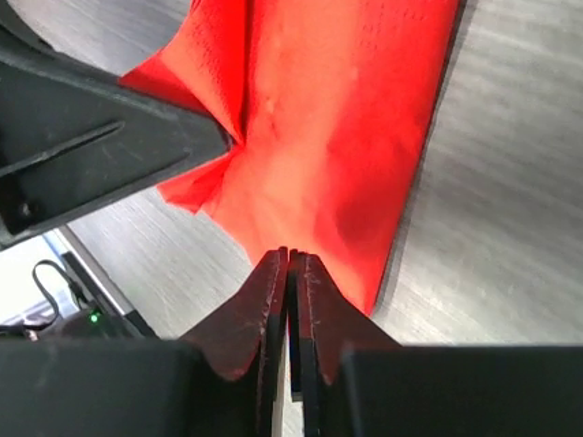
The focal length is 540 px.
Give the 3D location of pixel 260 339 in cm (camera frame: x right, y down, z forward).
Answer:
(-0.5, 1.9, 8.6)

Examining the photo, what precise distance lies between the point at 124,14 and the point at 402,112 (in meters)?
0.153

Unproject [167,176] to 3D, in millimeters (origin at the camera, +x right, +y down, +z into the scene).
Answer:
(-42, -14, 183)

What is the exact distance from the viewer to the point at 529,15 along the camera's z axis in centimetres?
9.5

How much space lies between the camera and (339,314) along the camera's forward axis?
9.5cm

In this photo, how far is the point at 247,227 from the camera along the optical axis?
200mm

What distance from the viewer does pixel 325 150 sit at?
145 mm

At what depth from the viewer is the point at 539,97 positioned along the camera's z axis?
101mm

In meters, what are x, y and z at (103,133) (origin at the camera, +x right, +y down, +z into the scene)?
(-0.063, -0.029, 0.180)

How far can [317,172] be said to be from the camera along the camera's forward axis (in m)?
0.150

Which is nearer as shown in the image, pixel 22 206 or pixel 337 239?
pixel 337 239

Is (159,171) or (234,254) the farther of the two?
(234,254)

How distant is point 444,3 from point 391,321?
0.103 m

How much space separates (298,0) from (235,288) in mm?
162

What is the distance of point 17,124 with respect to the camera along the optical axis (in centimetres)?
18.2

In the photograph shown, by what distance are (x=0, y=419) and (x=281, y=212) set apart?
0.470 ft

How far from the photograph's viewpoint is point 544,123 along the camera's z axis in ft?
0.337

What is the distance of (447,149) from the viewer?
0.124 meters

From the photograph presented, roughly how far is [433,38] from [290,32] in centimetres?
4.3

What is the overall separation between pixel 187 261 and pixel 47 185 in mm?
122

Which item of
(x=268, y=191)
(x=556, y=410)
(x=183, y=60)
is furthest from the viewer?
(x=268, y=191)

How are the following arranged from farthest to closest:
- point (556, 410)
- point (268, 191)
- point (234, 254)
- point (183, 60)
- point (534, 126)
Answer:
point (234, 254), point (268, 191), point (183, 60), point (534, 126), point (556, 410)

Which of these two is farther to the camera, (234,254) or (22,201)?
(234,254)
